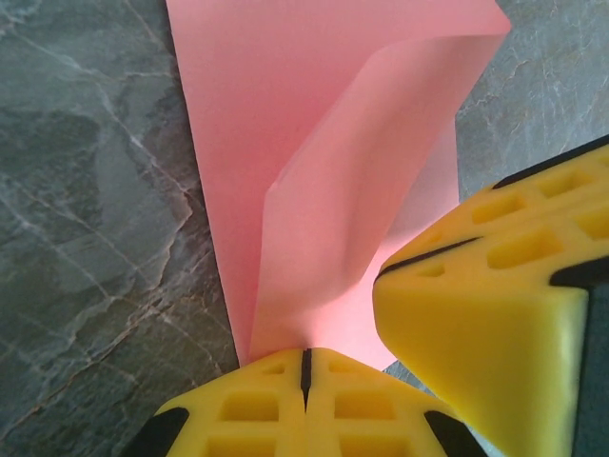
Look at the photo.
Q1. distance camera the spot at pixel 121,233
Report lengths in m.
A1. around 0.067 m

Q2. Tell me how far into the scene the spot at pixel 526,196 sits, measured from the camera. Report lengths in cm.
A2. around 7.4 cm

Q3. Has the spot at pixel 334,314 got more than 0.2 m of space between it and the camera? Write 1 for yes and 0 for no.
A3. 0

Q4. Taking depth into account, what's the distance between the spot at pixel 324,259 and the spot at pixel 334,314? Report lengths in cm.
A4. around 1.6 cm

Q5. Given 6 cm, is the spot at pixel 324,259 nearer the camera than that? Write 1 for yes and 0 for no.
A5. 0

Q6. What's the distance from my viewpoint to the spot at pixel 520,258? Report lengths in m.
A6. around 0.064 m

